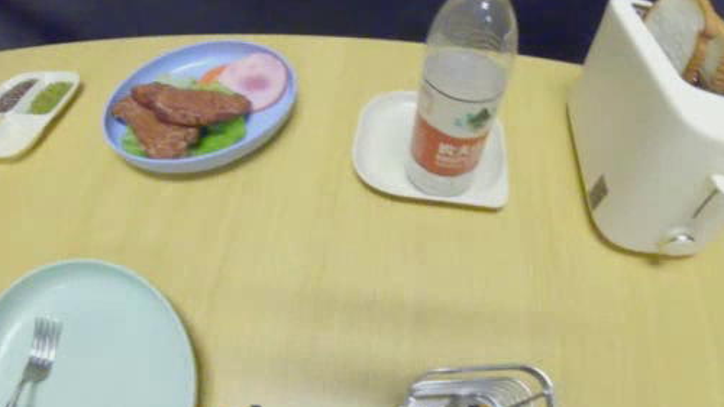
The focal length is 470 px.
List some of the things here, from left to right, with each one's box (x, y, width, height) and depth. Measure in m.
- blue plate: [101, 39, 196, 135]; 0.496 m
- brown cooked meat: [111, 97, 89, 62]; 0.397 m
- brown cooked meat: [132, 83, 119, 43]; 0.417 m
- white square plate: [352, 91, 158, 119]; 0.452 m

